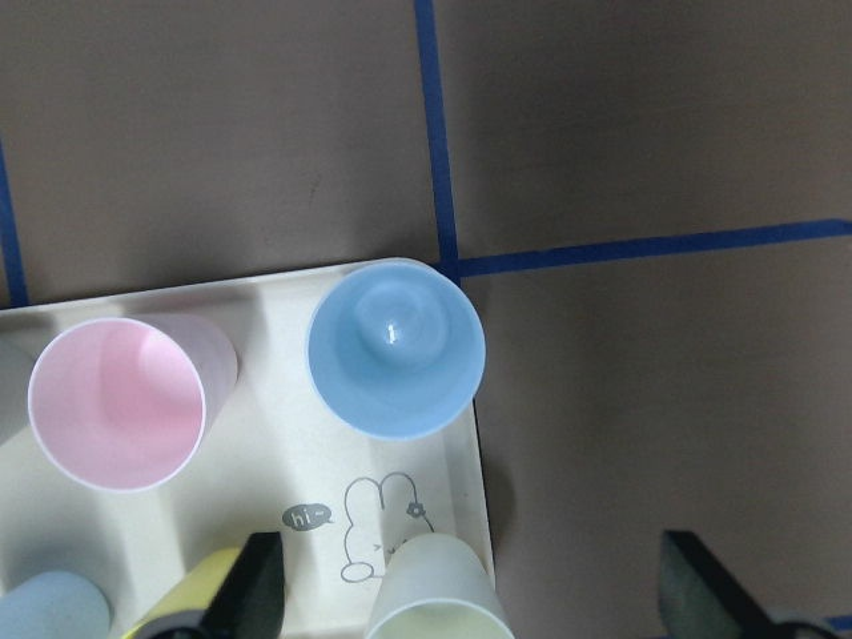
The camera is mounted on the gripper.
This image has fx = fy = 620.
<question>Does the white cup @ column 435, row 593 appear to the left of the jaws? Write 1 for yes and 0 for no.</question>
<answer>1</answer>
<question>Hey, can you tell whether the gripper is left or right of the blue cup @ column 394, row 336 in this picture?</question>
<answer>right</answer>
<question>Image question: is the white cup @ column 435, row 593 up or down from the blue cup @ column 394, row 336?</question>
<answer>down</answer>
